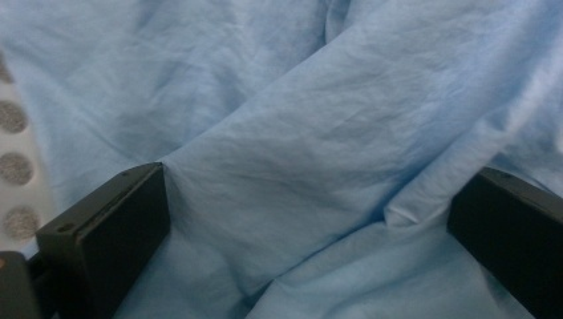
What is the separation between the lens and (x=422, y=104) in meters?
0.086

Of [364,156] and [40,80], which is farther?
[40,80]

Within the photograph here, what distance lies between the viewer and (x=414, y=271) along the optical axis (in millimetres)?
90

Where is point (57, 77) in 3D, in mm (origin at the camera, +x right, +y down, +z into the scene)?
(-86, -31, 109)

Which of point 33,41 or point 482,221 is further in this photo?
point 33,41

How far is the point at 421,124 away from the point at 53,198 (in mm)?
129

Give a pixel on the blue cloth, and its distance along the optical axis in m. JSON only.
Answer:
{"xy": [319, 133], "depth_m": 0.085}

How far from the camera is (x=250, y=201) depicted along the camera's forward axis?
0.308 ft

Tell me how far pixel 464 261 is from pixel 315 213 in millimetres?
47

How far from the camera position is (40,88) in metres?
0.107

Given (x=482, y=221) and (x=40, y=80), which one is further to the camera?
(x=40, y=80)

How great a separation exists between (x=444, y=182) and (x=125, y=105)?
0.112 metres

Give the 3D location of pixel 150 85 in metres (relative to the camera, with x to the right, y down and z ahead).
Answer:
(-0.050, -0.028, 0.109)

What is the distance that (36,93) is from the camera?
10.7cm

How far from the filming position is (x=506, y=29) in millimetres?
83

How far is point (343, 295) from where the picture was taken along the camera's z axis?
9.0 cm

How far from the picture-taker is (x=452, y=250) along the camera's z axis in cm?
8.9

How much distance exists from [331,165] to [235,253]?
0.044 metres
